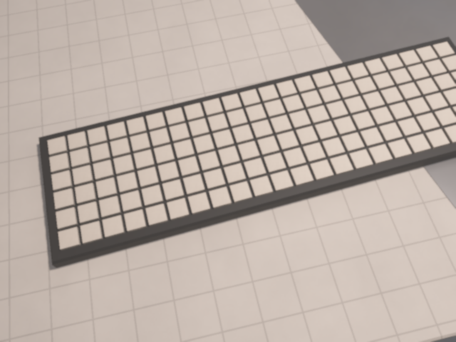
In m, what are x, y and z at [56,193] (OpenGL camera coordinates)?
(-0.152, -0.020, -0.402)

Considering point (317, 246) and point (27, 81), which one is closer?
point (317, 246)

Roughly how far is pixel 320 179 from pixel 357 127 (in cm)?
6.7

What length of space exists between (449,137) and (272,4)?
248mm

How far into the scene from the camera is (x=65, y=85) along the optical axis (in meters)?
0.480

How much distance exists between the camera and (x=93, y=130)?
0.431m

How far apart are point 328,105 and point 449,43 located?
0.513ft

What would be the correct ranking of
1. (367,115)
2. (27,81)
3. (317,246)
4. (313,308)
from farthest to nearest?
(27,81) > (367,115) > (317,246) > (313,308)

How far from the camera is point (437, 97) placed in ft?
1.439

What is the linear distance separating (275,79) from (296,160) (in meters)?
0.097

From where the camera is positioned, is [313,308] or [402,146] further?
[402,146]

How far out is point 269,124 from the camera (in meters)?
0.433

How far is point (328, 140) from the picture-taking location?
1.376ft

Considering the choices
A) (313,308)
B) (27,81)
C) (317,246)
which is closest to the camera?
(313,308)

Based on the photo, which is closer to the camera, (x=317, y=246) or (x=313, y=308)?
(x=313, y=308)

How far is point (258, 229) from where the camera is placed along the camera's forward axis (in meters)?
0.400

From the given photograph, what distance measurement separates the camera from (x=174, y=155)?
0.420 meters

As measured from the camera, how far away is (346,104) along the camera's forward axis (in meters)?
0.438

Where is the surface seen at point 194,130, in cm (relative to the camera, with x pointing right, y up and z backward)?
(-3.1, 3.9, -42.9)

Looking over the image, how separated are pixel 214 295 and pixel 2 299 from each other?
17.7 cm

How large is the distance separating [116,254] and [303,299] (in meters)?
0.163

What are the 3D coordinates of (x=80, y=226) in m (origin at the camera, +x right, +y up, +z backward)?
(-0.127, -0.048, -0.390)

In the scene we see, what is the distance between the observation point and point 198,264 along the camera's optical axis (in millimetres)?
387
